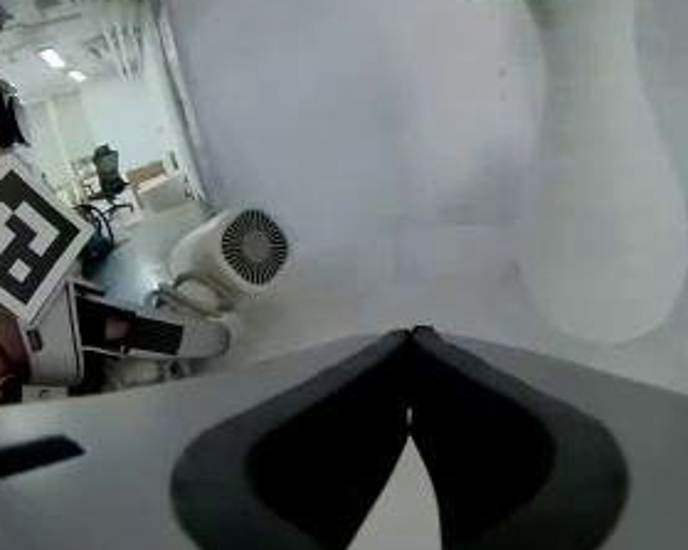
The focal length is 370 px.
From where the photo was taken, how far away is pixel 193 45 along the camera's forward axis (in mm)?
1506

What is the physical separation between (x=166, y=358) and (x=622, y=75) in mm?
305

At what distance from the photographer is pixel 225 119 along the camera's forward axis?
1472 mm

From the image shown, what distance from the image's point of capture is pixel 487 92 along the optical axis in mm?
346

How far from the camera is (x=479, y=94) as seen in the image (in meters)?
0.356

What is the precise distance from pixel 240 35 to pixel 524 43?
0.935m

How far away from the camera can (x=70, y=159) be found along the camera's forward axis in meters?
4.646

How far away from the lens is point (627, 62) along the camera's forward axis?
4.61 inches

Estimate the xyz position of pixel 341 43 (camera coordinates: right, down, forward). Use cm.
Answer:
(-1.6, -37.0, 52.6)

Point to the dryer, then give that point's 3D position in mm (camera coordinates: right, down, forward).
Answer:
(230, 247), at (-84, -18, 280)

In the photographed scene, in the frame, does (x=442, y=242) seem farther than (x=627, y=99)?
Yes

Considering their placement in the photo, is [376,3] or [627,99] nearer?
[627,99]

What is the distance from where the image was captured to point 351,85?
1.845 ft

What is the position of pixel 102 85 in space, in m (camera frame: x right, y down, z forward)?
(-3.492, -2.331, 4.413)

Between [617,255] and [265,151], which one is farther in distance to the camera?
[265,151]

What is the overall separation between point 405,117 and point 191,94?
2.052m

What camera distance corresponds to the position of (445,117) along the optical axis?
421 mm

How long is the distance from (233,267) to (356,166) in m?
0.458
